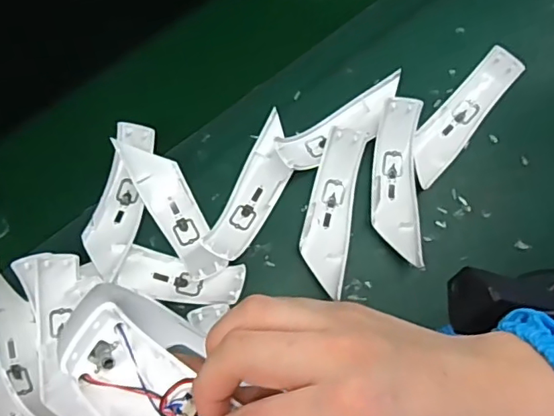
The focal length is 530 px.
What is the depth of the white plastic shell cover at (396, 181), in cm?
58.9
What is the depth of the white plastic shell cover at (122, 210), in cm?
57.4
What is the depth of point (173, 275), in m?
0.532
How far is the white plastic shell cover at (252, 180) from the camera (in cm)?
58.1
